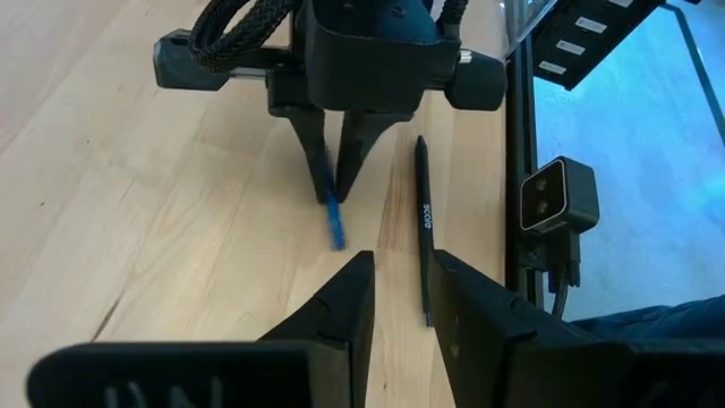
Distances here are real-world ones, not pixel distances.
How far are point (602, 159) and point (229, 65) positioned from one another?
1629 mm

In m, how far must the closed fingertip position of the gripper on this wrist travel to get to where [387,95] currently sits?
0.079

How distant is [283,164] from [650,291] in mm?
1438

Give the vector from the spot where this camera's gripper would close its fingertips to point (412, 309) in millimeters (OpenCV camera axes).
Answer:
(20, 47, 128)

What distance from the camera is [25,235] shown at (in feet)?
0.666

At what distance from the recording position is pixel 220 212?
0.234 metres

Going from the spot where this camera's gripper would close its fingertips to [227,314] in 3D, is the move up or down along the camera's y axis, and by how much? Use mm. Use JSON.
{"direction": "down", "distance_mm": 42}

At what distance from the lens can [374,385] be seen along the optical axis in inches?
8.36

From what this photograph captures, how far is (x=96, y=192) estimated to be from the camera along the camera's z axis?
0.222 m

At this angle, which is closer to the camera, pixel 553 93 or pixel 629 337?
pixel 629 337

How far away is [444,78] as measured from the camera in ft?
0.652

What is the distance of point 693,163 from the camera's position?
1.562 m

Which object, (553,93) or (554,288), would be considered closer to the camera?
(554,288)

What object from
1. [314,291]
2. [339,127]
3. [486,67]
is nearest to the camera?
[486,67]

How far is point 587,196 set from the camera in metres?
0.237

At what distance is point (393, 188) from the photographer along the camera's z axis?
27.3 cm

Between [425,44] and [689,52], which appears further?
[689,52]

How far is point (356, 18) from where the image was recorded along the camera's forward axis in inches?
5.41

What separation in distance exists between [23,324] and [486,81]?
27.7 centimetres

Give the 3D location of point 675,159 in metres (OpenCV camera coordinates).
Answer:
(1.324, -0.208, 1.550)

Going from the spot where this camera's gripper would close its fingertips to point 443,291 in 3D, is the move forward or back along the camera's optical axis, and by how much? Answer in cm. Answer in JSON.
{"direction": "back", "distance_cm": 2.1}

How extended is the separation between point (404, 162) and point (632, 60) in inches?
83.07

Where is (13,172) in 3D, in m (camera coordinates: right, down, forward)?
(-0.209, -0.021, 0.215)

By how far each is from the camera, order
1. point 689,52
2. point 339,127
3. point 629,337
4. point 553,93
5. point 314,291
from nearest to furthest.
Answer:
point 314,291 → point 339,127 → point 629,337 → point 553,93 → point 689,52

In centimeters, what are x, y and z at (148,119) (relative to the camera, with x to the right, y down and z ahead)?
(-14.9, -6.1, 25.0)

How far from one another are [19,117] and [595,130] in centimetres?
174.3

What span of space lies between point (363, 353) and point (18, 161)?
259 millimetres
